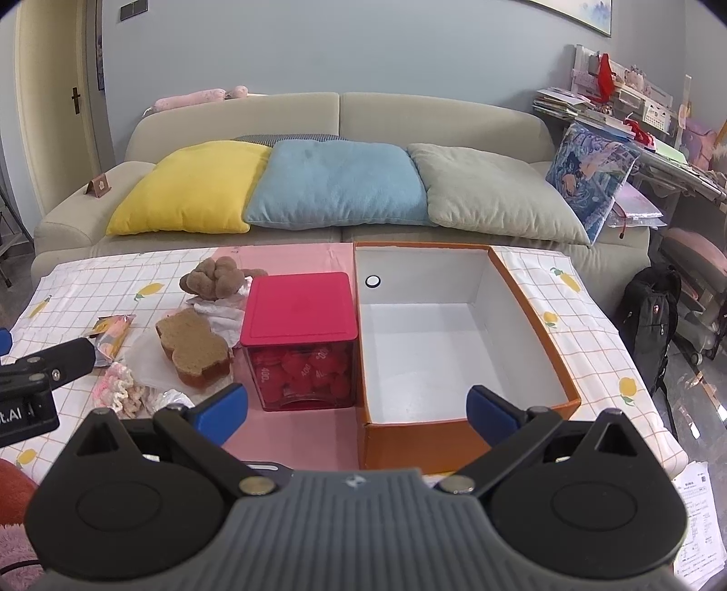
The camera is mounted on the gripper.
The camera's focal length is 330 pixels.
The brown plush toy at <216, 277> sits 45 centimetres from the camera.
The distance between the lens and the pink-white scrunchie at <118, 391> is 35 centimetres.
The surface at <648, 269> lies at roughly 82 centimetres from the camera.
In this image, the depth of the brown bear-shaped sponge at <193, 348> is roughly 41 centimetres.
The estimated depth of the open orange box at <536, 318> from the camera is 38 centimetres.
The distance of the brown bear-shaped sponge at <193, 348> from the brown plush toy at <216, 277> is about 10 centimetres.
